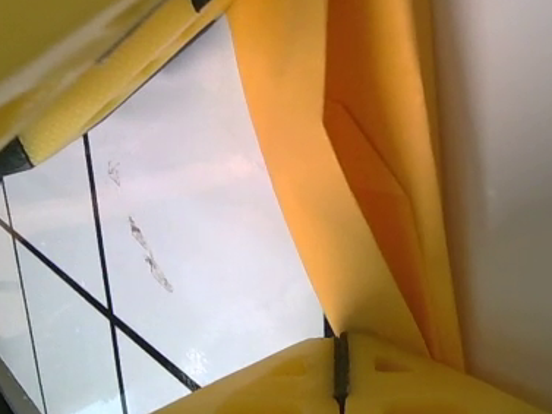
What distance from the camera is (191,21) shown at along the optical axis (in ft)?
0.274

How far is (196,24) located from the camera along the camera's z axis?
0.090 metres

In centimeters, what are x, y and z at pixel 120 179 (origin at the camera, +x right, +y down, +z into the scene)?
(-4.1, -0.8, 16.0)

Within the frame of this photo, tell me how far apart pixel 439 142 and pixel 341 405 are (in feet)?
0.116

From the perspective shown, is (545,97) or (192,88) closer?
(545,97)

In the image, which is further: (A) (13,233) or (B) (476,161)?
(A) (13,233)

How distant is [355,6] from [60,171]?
146 mm

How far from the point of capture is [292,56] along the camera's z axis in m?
0.086

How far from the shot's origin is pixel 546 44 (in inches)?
2.37

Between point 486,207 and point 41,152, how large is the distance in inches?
2.84

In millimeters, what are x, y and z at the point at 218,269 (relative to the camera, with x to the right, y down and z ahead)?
(-12, 14, 130)

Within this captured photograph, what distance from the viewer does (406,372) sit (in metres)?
0.078

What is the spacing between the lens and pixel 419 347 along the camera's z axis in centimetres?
8.4

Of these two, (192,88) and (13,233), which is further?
(13,233)

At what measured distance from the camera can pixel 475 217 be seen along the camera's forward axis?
0.074m

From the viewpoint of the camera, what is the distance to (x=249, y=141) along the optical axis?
0.109 metres

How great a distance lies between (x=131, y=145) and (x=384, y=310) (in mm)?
87

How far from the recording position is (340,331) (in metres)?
0.098

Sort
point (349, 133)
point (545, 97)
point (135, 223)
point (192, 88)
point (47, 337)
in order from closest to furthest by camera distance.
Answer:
1. point (545, 97)
2. point (349, 133)
3. point (192, 88)
4. point (135, 223)
5. point (47, 337)

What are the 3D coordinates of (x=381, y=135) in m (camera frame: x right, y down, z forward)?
(0.015, -0.010, 0.079)

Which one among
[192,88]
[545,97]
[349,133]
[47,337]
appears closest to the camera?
[545,97]

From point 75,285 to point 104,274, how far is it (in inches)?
1.31

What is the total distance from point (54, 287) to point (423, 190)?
0.630 ft
